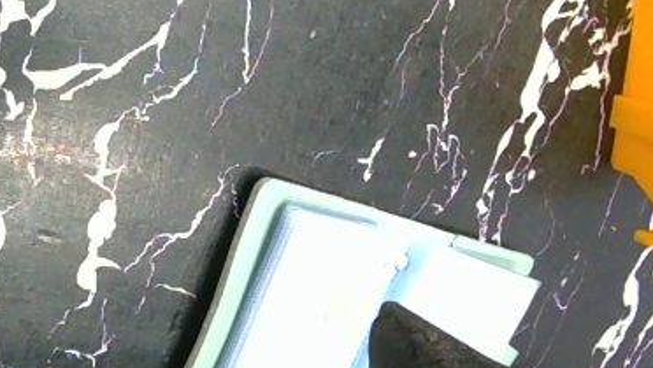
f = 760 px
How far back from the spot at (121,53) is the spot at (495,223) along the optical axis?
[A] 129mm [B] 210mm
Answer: [A]
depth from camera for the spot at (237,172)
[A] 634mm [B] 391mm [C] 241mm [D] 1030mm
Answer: [C]
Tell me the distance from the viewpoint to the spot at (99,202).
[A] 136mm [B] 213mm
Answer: [B]
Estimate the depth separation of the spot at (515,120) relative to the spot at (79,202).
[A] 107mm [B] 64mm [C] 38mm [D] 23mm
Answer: [A]
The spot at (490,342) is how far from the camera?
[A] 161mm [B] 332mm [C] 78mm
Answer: [B]
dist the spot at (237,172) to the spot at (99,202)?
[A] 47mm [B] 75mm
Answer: [A]
